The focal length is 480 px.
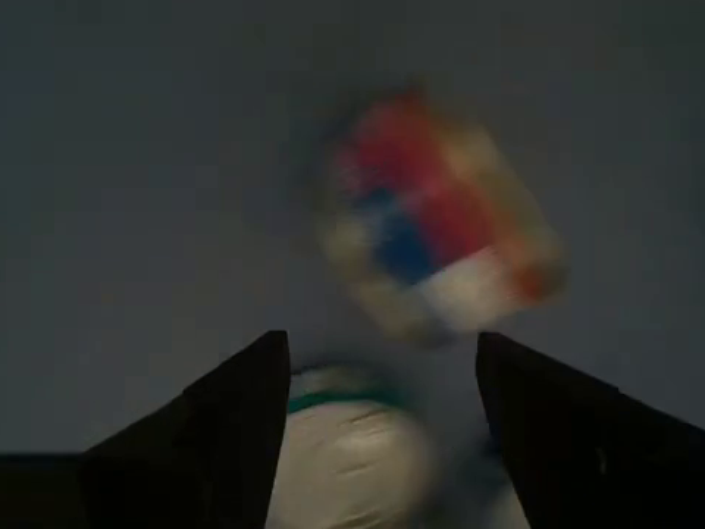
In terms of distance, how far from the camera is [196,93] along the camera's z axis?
0.183m

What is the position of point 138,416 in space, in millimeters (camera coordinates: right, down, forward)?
(-105, 74, 228)

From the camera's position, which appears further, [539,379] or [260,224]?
[260,224]

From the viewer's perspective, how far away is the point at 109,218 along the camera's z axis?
0.195 meters

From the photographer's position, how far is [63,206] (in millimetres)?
191

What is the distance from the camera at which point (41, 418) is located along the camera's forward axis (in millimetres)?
223

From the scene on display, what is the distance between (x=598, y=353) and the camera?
0.244 meters

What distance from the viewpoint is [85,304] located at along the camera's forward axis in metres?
0.206

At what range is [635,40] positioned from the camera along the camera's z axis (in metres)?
0.194

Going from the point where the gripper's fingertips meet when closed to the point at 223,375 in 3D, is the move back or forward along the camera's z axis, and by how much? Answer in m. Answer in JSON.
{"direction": "back", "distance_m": 0.031}

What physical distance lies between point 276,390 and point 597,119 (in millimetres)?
184

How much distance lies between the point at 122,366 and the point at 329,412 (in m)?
0.100

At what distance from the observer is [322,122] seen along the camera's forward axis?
19.2cm

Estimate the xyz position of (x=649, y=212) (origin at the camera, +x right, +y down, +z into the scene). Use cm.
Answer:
(13.7, -2.4, 22.1)

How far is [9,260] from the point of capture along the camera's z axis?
0.196 meters

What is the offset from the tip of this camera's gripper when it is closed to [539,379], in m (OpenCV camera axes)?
(0.024, -0.001, -0.031)

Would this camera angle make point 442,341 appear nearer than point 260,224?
No

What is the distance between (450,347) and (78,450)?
0.192 m

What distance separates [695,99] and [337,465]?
0.221m

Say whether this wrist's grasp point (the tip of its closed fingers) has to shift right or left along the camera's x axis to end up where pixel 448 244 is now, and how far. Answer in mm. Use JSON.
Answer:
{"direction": "right", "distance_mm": 21}

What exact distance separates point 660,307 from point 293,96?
0.204 metres

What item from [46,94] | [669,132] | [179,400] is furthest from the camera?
[669,132]

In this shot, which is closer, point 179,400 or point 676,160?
point 179,400

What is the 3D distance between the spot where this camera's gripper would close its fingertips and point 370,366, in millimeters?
126

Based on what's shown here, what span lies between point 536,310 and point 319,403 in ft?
0.373

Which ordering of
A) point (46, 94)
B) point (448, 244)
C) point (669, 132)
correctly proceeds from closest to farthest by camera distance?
point (448, 244) → point (46, 94) → point (669, 132)

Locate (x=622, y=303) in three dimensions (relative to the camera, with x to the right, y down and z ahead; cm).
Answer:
(13.2, 1.9, 23.6)
